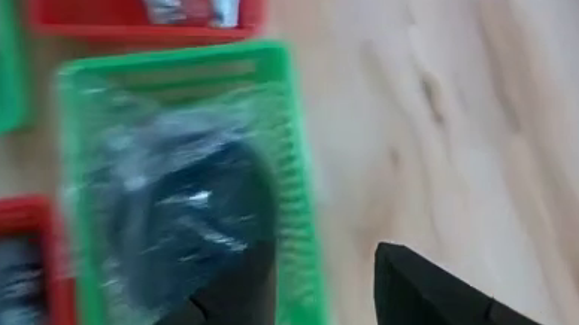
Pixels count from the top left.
Is pixel <117, 91> less than 100 millimetres away from where the picture was taken? Answer yes or no.
no

Does pixel <9, 49> fall at a range of less than 500 millimetres from the camera? Answer yes or no.
yes

Give me the depth of pixel <548, 76>. Answer in millimeters. No need to be exact. Say it as you would aloud.
three hundred eighteen millimetres

Tell me how far it is between pixel <117, 91> and pixel <9, 49>. Answer in millimeters. No need to be exact. Say it as you would aloud.
fifty-three millimetres

distance from camera to pixel <217, 221>? Answer in millimeters. No need to be exact. Say it as you would aloud.
two hundred thirty-two millimetres

Determine the distance from pixel <379, 33> to pixel <36, 281>. Answer in millimeters. No need to be exact. Say it as you would aloud.
two hundred forty-five millimetres

Depth estimate for pixel <11, 179>, please. Answer in millimeters. No need to be exact. Say it as you would aloud.
two hundred seventy-six millimetres

